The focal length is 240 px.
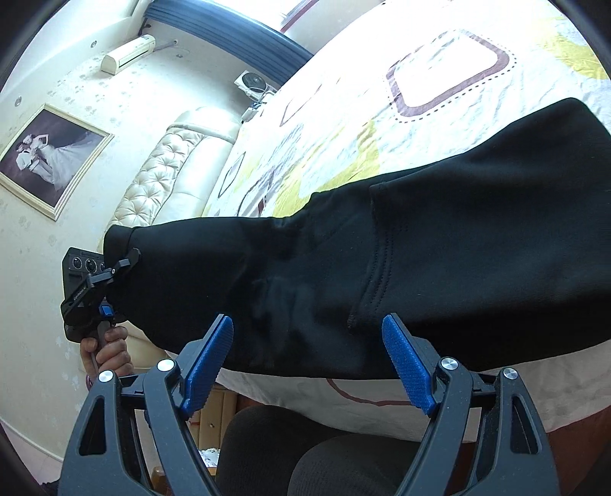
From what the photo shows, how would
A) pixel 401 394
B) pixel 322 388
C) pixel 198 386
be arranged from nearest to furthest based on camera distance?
pixel 198 386, pixel 401 394, pixel 322 388

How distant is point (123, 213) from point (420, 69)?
1.467 meters

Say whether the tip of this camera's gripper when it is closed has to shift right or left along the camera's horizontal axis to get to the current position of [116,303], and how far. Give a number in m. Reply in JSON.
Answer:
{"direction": "left", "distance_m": 0.270}

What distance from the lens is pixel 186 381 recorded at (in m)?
0.067

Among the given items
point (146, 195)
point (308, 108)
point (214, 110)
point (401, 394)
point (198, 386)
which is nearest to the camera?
point (198, 386)

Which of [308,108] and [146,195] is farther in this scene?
[146,195]

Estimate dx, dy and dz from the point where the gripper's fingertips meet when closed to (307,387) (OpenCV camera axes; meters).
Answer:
(-0.002, 0.114, 0.111)

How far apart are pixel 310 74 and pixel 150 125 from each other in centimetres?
146.8

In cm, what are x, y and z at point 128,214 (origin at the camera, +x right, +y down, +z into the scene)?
(-103.0, -23.9, 103.3)

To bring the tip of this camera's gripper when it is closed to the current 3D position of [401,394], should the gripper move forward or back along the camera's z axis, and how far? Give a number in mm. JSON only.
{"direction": "forward", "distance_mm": 23}

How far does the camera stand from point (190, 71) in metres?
1.718

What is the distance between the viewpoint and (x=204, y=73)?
5.944ft

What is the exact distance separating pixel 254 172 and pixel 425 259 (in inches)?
28.08

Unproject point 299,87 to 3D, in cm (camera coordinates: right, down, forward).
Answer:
(-4.1, -77.1, 86.9)

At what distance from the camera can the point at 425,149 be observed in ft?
0.721

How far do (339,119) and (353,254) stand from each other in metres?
0.346

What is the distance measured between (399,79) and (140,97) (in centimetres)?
229.7

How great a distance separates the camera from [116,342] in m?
0.223

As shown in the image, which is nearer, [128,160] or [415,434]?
[415,434]

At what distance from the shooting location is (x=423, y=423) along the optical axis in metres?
0.131

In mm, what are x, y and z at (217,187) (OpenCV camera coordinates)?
(-548, -415, 1297)

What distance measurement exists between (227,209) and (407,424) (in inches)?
34.09

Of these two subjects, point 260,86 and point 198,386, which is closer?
point 198,386

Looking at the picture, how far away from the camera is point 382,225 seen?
7.13 inches

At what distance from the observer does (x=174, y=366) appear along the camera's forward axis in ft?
0.223

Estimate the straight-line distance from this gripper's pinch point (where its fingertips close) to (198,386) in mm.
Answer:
73

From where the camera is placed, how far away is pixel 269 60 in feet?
6.625
